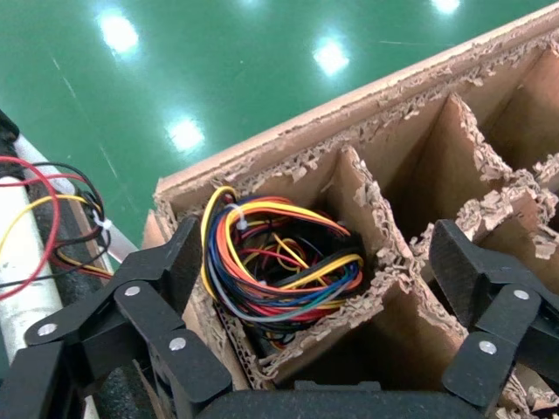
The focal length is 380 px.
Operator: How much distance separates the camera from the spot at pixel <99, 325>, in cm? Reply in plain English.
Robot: Maybe 10.5 centimetres.
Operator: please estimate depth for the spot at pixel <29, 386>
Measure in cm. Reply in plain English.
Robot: Around 8.0 centimetres.
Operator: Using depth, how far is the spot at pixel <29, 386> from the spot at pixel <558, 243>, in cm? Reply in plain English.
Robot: approx 26.5 centimetres
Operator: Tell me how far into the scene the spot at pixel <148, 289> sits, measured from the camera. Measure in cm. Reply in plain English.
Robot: It's 11.1 centimetres away.
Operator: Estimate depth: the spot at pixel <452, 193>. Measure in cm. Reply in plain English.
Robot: Around 29.4 centimetres.
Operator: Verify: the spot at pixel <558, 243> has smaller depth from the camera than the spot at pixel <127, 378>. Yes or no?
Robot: yes
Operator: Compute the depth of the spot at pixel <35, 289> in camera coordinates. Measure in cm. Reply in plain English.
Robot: Maybe 22.9 centimetres.
